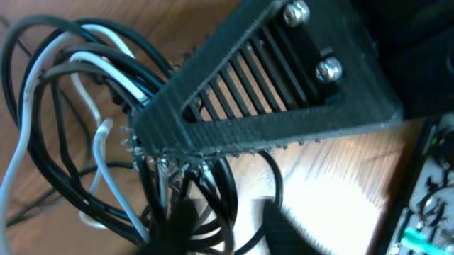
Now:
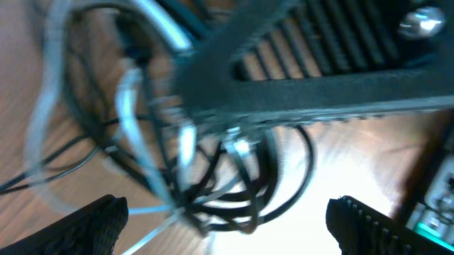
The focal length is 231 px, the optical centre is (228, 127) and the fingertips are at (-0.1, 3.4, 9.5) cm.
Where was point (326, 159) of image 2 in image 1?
[310, 172]
